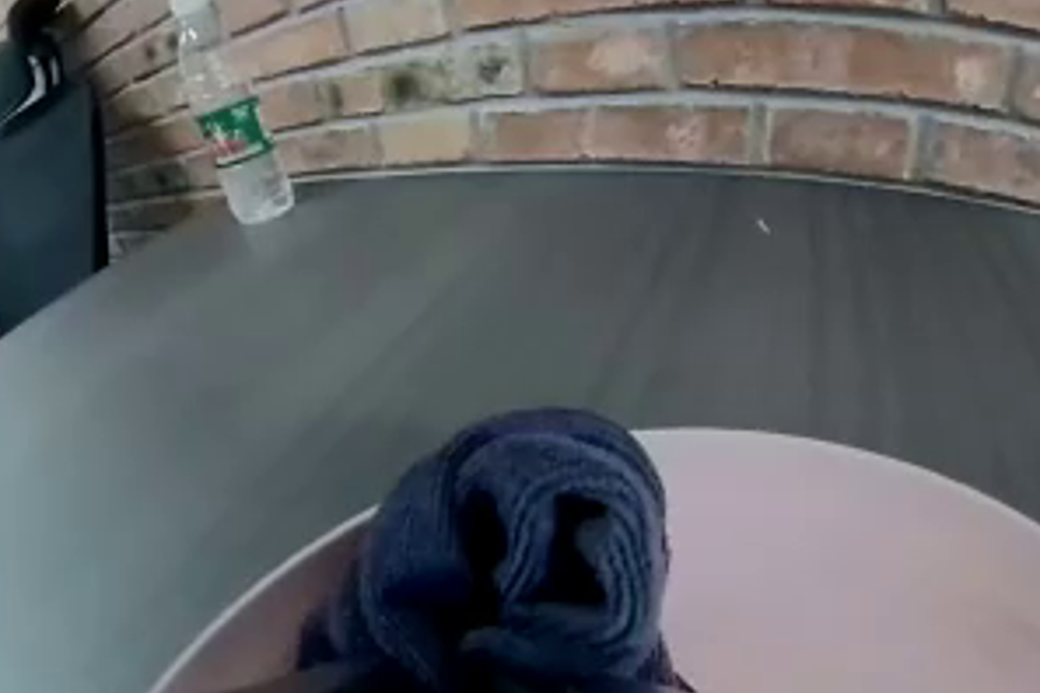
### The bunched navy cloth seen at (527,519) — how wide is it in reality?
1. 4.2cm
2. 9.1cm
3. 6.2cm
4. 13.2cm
3. 6.2cm

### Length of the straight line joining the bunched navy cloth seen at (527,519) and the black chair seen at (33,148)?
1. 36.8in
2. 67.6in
1. 36.8in

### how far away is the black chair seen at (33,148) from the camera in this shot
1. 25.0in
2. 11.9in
1. 25.0in

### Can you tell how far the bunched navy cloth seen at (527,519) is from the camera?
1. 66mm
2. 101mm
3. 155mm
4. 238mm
2. 101mm

